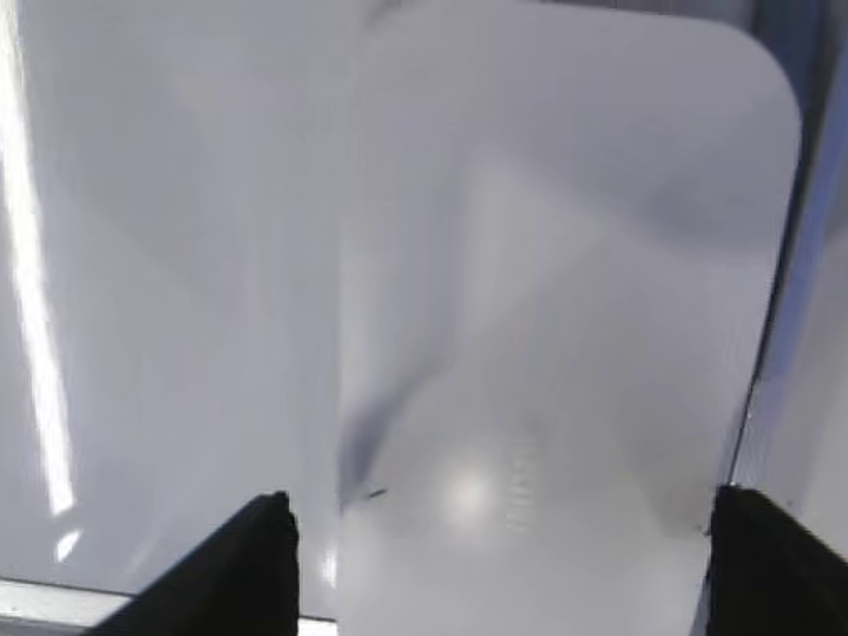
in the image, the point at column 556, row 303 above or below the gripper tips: above
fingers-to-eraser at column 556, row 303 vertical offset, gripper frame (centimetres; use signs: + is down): -3
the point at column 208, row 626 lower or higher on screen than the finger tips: lower
